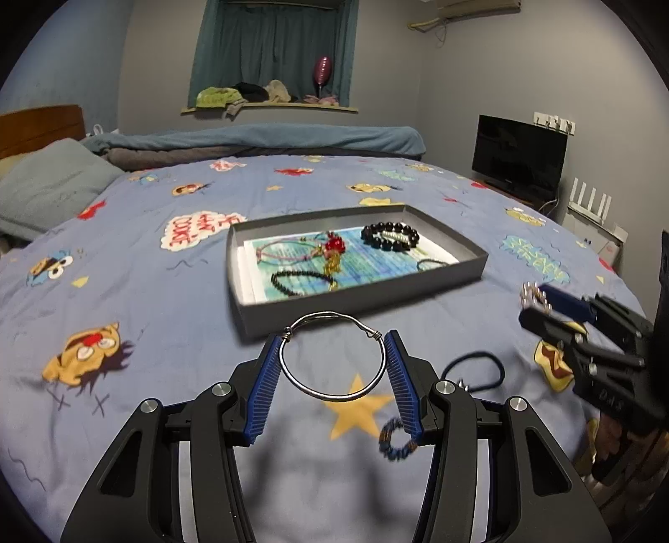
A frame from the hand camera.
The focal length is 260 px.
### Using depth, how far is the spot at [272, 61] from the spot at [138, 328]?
Approximately 300.5 centimetres.

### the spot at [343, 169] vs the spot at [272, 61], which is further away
The spot at [272, 61].

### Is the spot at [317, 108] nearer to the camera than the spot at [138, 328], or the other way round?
The spot at [138, 328].

